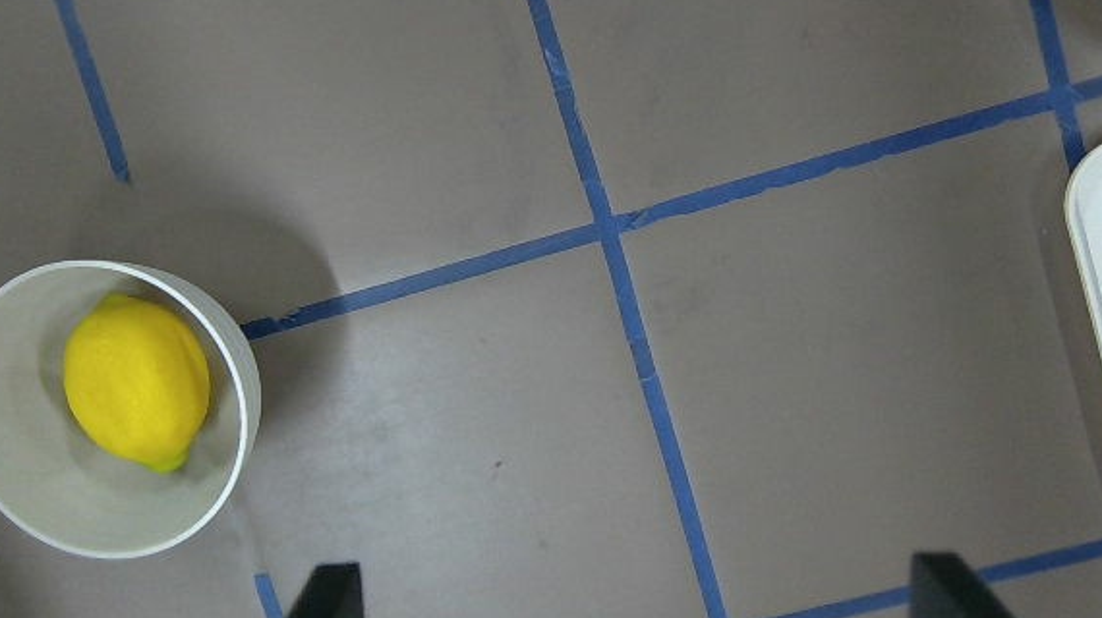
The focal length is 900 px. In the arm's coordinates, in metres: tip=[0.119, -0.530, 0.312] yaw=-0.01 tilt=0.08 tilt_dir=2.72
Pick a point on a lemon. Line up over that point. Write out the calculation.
Lemon: pixel (138, 379)
Spot straight below the gripper: (635, 314)
Error right in the picture ≈ -0.243 m
Error up in the picture ≈ -0.020 m
Picture right, in the arm's axes = (cos(yaw), sin(yaw)) = (cos(-0.01), sin(-0.01)) = (1.000, -0.010)
Picture up, in the arm's axes = (-sin(yaw), cos(yaw)) = (0.010, 1.000)
Move = error right × picture right + error up × picture up = -0.243 × (1.000, -0.010) + (-0.020) × (0.010, 1.000) = (-0.243, -0.018) m
New position = tip + move = (0.119, -0.530) + (-0.243, -0.018) = (-0.124, -0.548) m
Length of the move = √((-0.243)² + (-0.018)²) = 0.244 m
Lined up before moving (within 0.02 m)? 0.244 ≥ 0.02, so no
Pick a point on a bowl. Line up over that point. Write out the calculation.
Bowl: pixel (20, 495)
Spot straight below the gripper: (635, 314)
Error right in the picture ≈ -0.310 m
Error up in the picture ≈ -0.079 m
Picture right, in the arm's axes = (cos(yaw), sin(yaw)) = (cos(-0.01), sin(-0.01)) = (1.000, -0.010)
Picture up, in the arm's axes = (-sin(yaw), cos(yaw)) = (0.010, 1.000)
Move = error right × picture right + error up × picture up = -0.310 × (1.000, -0.010) + (-0.079) × (0.010, 1.000) = (-0.311, -0.076) m
New position = tip + move = (0.119, -0.530) + (-0.311, -0.076) = (-0.192, -0.606) m
Length of the move = √((-0.311)² + (-0.076)²) = 0.320 m
Lined up before moving (within 0.02 m)? 0.320 ≥ 0.02, so no
